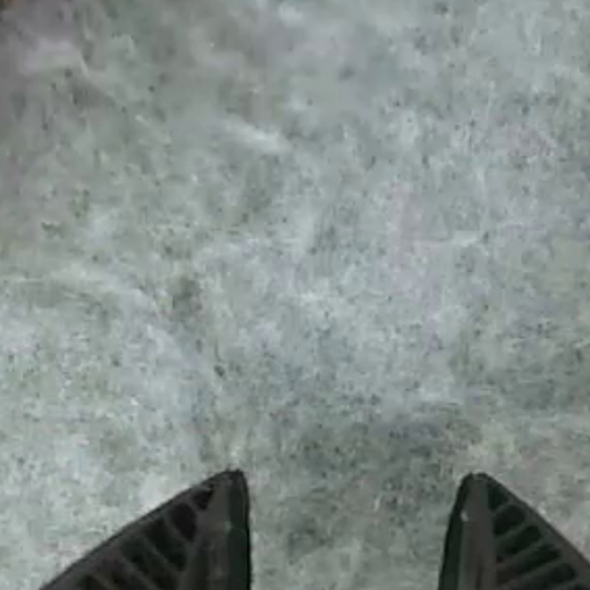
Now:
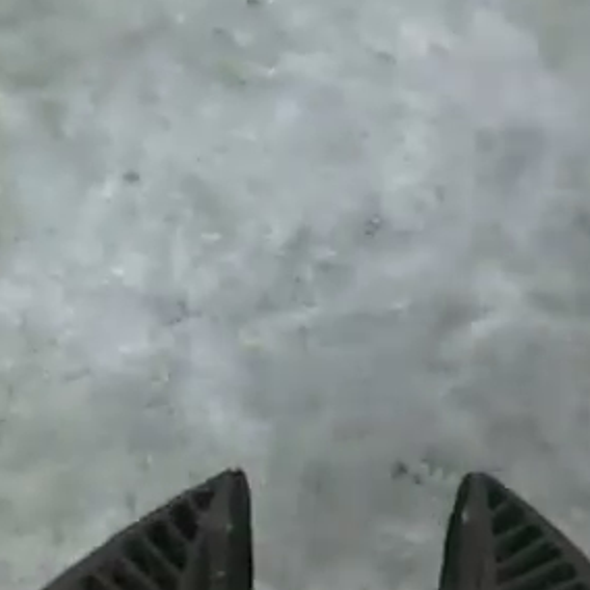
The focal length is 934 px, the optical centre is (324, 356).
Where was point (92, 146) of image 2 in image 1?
[456, 189]
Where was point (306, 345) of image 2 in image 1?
[577, 449]
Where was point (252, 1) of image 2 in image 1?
out of view
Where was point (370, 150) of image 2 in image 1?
out of view
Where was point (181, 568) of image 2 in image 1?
on the gripper
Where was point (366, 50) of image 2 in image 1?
out of view
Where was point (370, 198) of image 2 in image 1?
out of view
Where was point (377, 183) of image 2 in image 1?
out of view
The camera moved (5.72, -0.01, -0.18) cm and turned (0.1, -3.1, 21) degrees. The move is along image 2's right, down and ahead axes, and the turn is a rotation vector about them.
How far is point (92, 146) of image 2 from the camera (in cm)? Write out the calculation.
Same point in image 1: (456, 189)
Lens distortion: small
Corrected for the turn = (456, 189) rotated by (-0.1, 3.1, -21) degrees = (438, 144)
Disparity in x = 438 - 92 = 346 px
Pixels from centre = 438 - 324 = 114 px
Depth = (focal length · move right - pixels from centre · move ahead) / disparity = (934 · 5.72 - 114 · (-0.18)) / 346 = (5342.48 - (-20.52)) / 346 = 5363 / 346 = 15.5 cm
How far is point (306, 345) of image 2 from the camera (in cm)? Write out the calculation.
Same point in image 1: (577, 449)
Lens distortion: small
Corrected for the turn = (577, 449) rotated by (-0.1, 3.1, -21) degrees = (648, 344)
Disparity in x = 648 - 306 = 342 px
Pixels from centre = 648 - 324 = 324 px
Depth = (focal length · move right - pixels from centre · move ahead) / disparity = (934 · 5.72 - 324 · (-0.18)) / 342 = (5342.48 - (-58.32)) / 342 = 5400.8 / 342 = 15.8 cm
